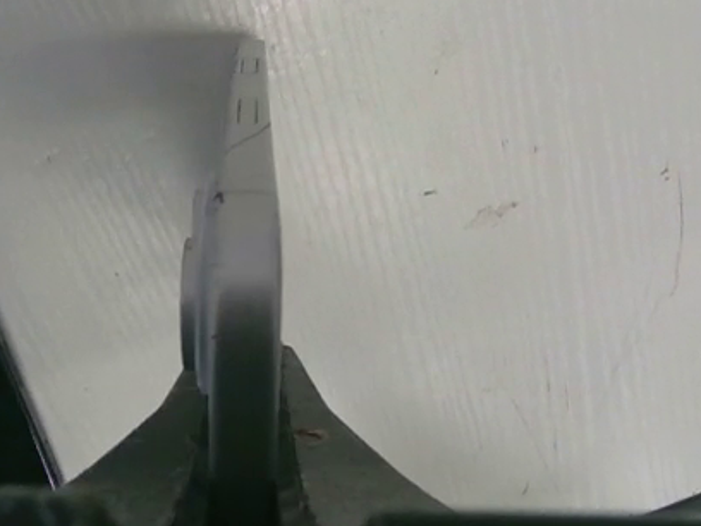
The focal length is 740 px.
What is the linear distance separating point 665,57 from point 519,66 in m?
0.049

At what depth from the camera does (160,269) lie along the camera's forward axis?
0.731 feet

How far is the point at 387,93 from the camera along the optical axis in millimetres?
221

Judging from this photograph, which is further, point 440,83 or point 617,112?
point 617,112

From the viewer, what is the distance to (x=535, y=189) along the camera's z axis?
25.0 centimetres

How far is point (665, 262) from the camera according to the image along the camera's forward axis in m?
0.279

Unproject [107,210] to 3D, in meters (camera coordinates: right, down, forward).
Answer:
(-0.071, -0.015, 0.210)

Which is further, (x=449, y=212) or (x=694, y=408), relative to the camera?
(x=694, y=408)

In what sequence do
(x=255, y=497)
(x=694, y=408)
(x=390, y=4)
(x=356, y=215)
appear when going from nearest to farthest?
(x=255, y=497)
(x=390, y=4)
(x=356, y=215)
(x=694, y=408)

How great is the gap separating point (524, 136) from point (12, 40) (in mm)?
154

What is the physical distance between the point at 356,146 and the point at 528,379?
116 mm

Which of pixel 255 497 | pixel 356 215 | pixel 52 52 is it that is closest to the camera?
pixel 255 497

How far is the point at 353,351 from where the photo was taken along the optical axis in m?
0.257

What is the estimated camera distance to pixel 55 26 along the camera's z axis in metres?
0.186

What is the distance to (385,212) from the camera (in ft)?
0.780

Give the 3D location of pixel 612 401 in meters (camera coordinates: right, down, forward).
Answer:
(0.100, 0.054, 0.302)

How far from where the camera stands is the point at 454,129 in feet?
0.763

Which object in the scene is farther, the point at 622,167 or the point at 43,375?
the point at 622,167

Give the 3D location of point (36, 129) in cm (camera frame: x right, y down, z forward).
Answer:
(-8.6, -3.7, 19.5)

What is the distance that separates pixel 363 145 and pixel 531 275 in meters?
0.080

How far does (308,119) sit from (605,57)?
0.094 meters

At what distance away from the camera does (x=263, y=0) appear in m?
0.199

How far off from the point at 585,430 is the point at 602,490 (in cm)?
23.8
